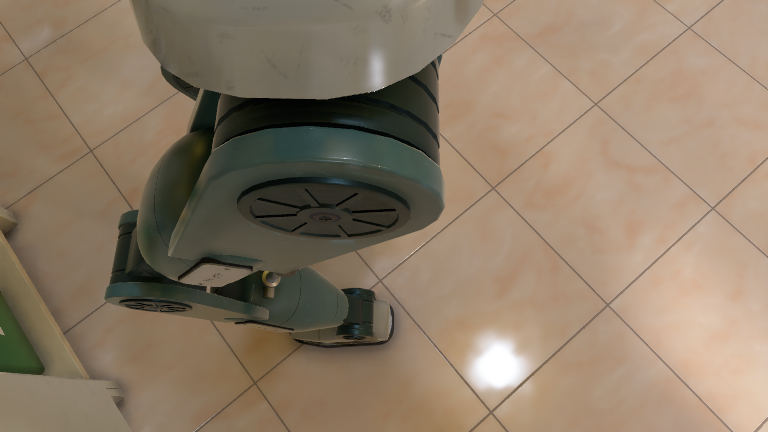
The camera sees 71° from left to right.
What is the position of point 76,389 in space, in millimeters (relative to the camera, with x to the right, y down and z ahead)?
(-467, 264, 822)

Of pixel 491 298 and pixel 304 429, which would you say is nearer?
pixel 304 429

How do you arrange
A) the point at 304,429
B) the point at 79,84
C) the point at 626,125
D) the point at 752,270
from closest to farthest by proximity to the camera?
1. the point at 304,429
2. the point at 752,270
3. the point at 626,125
4. the point at 79,84

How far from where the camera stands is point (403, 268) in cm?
105.9

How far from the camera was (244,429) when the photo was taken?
97.3 cm

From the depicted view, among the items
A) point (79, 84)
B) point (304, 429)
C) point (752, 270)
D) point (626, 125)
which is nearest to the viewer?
point (304, 429)

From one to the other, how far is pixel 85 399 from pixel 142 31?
78.3cm

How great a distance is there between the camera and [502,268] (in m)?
1.05

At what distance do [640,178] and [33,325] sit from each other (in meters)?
1.18

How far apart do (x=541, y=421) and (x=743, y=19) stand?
1000 mm

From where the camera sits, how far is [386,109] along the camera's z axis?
23.7 centimetres

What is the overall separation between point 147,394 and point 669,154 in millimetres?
1130

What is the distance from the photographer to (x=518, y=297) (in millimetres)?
1031

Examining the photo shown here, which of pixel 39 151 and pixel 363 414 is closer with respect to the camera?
pixel 363 414

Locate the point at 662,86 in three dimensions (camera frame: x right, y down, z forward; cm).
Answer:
(60.2, -28.0, 116.9)

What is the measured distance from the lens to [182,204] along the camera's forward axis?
1.165 ft

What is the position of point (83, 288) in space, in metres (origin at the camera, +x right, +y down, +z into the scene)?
(-0.596, 0.144, 1.071)

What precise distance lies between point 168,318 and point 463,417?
0.59m

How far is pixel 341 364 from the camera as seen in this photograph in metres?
1.00

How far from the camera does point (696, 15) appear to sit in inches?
48.26

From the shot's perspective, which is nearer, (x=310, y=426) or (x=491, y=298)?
(x=310, y=426)

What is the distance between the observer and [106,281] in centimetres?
107.4

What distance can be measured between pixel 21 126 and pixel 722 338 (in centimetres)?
150.2
